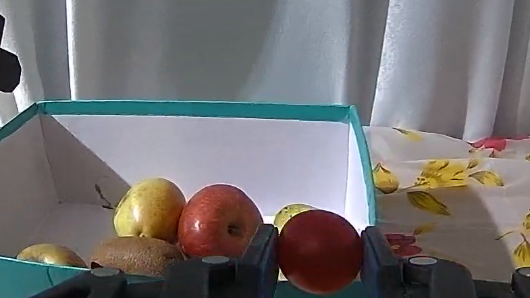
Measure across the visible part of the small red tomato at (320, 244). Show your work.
Actual span ≈ 2.3 cm
Edge pixels: (320, 209), (320, 294)
Apparent span = 294 - 209 = 85 px
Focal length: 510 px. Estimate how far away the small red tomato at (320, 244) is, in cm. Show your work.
Distance from the camera = focal length × actual span / apparent span = 510 × 2.3 / 85 = 13.8 cm
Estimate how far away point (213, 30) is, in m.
0.526
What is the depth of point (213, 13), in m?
0.517
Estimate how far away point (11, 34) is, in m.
0.458
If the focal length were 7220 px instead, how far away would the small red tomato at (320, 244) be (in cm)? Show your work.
Distance from the camera = focal length × actual span / apparent span = 7220 × 2.3 / 85 = 195.4 cm
